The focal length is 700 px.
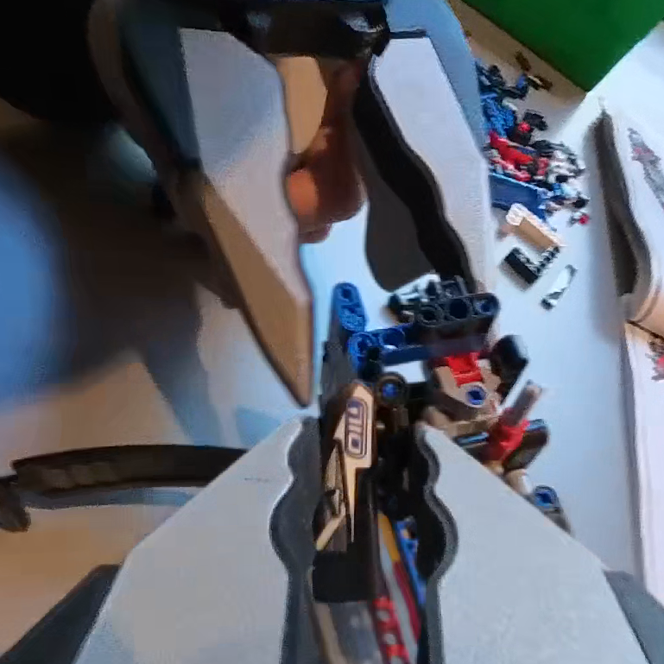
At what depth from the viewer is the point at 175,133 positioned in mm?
193

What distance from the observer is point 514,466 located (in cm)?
17.1

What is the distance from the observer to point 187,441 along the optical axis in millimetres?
253

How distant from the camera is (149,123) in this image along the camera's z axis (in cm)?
20.2

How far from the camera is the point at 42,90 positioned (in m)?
0.318

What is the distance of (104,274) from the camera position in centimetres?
28.6
